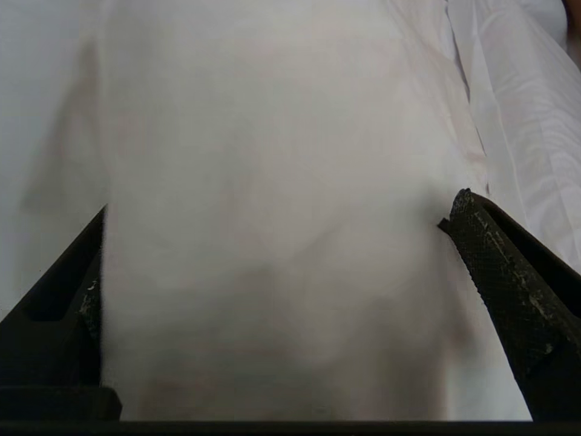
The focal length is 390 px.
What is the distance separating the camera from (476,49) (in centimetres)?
72.7

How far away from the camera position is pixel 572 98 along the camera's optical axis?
77.2 centimetres

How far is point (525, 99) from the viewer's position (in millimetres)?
646

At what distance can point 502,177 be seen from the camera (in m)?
0.613

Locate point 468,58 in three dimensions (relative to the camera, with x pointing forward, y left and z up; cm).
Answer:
(73.0, -32.4, 29.2)

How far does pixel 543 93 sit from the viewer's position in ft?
2.147

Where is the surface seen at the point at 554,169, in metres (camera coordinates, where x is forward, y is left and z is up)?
(0.585, -0.385, 0.071)

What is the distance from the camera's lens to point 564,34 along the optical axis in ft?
3.376

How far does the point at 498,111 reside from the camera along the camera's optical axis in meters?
0.660

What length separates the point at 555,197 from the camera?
0.570 m

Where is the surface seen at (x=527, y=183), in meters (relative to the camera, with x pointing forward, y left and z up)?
(0.592, -0.349, 0.051)

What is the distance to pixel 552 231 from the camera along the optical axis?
553 millimetres
